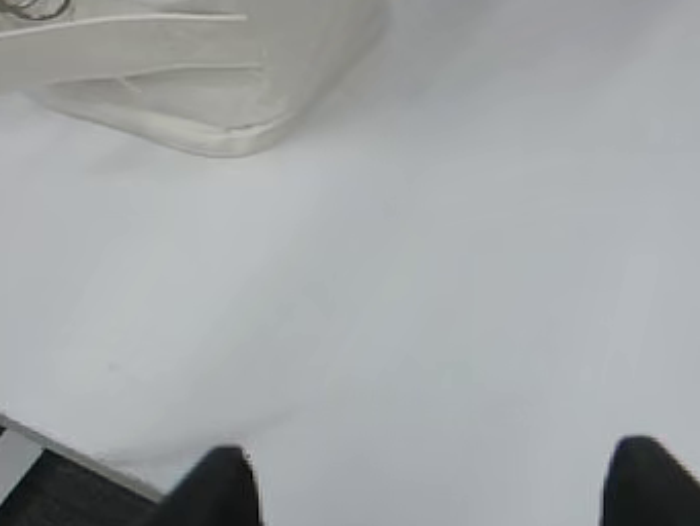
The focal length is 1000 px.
the bag located at (152, 1) depth: 16 inches
camera distance difference the spot at pixel (618, 77) vs the spot at pixel (253, 368): 2 inches
the spot at pixel (651, 31) range from camera: 18 inches
estimated depth of the spot at pixel (171, 124): 18 inches
camera-to-spot at pixel (372, 481) distance: 13 inches
range to the spot at pixel (668, 159): 16 inches
